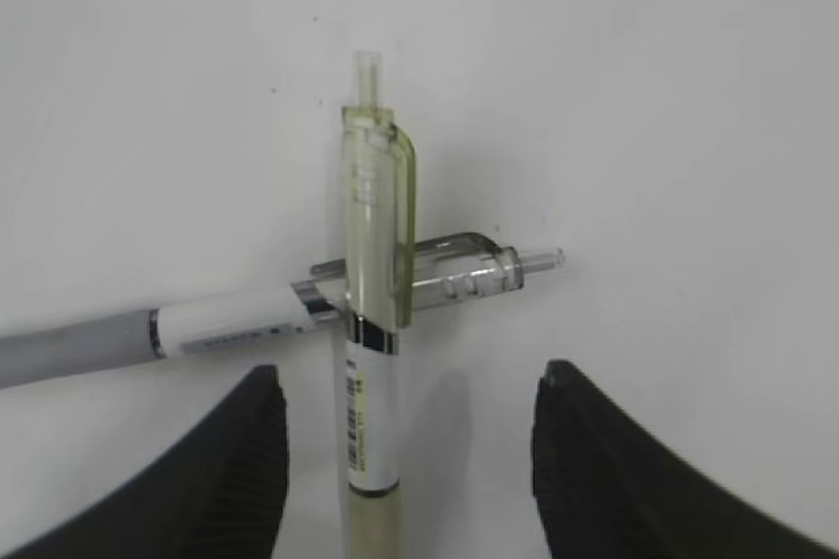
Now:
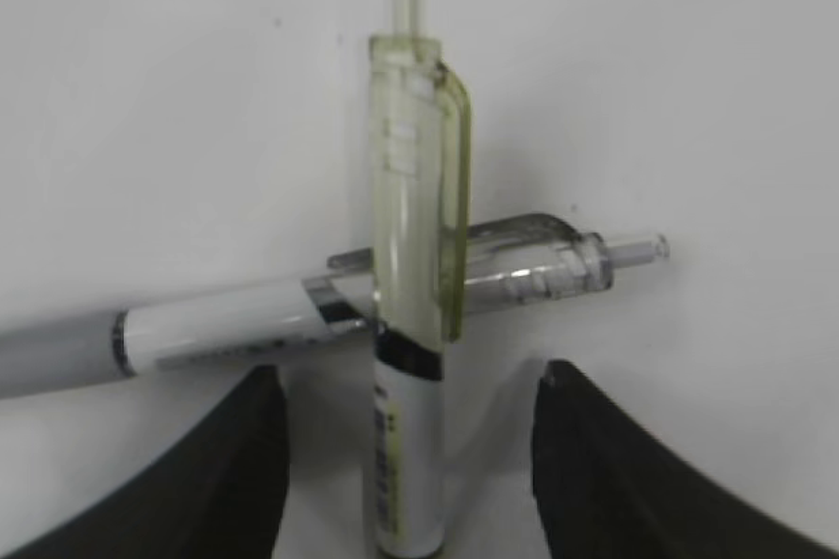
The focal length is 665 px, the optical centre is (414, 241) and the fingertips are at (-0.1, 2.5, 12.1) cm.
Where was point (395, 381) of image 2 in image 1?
[361, 355]
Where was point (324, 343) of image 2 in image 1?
[308, 330]
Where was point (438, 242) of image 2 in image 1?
[393, 254]
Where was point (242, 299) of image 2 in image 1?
[246, 298]
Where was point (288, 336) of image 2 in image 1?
[282, 325]
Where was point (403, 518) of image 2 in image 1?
[368, 460]
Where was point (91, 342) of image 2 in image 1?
[133, 331]
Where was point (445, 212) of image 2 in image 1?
[398, 232]
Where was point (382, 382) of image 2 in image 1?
[352, 356]
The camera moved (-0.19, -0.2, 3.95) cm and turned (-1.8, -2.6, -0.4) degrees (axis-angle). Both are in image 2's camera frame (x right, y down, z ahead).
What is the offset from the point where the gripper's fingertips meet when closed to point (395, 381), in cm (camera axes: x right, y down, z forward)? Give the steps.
Same point in image 1: (361, 355)
Lens distortion: small
Corrected for the turn = (361, 355) rotated by (1.8, 2.6, 0.4) degrees = (391, 333)
Parallax in y = 333 - 381 = -48 px
Pixels from centre = 333 - 241 = 92 px
Depth = (focal length × move down - pixels from centre × move ahead) / parallax = (665 × (-0.2) - 92 × 3.95) / (-48) = (-133 - 363.4) / (-48) = -496.4 / (-48) = 10.3 cm
Right of the camera = (x - centre x) × depth / focal length = (395 - 414) × 10.3 / 665 = -0.3 cm
Down from the camera = (y - centre y) × depth / focal length = (381 - 241) × 10.3 / 665 = 2.2 cm
From the fingertips = (right, down, depth) - fingertips = (-0.3, 2.2, 10.3) - (-0.1, 2.5, 12.1) = (-0.2, -0.3, -1.8) cm
If I closed now, would that point be between the fingertips? maybe
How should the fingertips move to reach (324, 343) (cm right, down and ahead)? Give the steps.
Same point in image 1: (308, 330)
Lens distortion: small
Corrected for the turn = (308, 330) rotated by (1.8, 2.6, 0.4) degrees = (339, 308)
Parallax in y = 308 - 343 = -35 px
Pixels from centre = 308 - 241 = 67 px
Depth = (focal length × move down - pixels from centre × move ahead) / parallax = (665 × (-0.2) - 67 × 3.95) / (-35) = (-133 - 264.65) / (-35) = -397.65 / (-35) = 11.4 cm
Right of the camera = (x - centre x) × depth / focal length = (324 - 414) × 11.4 / 665 = -1.5 cm
Down from the camera = (y - centre y) × depth / focal length = (343 - 241) × 11.4 / 665 = 1.7 cm
From the fingertips = (right, down, depth) - fingertips = (-1.5, 1.7, 11.4) - (-0.1, 2.5, 12.1) = (-1.4, -0.8, -0.7) cm
If I closed now, would that point be between the fingertips? maybe
